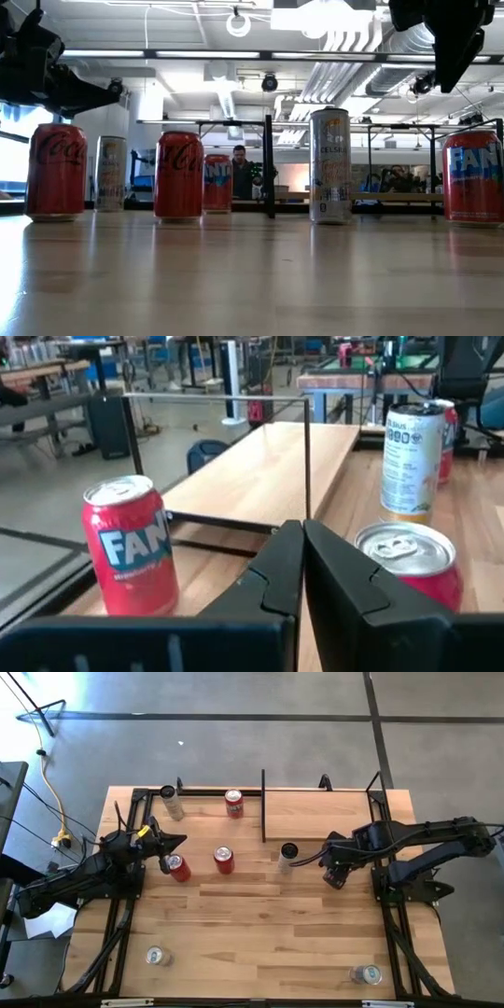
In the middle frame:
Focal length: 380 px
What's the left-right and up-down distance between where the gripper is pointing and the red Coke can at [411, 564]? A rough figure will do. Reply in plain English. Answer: The offset is 0.06 m right and 0.06 m down.
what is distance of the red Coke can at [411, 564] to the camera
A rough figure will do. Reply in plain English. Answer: 0.20 m or so.
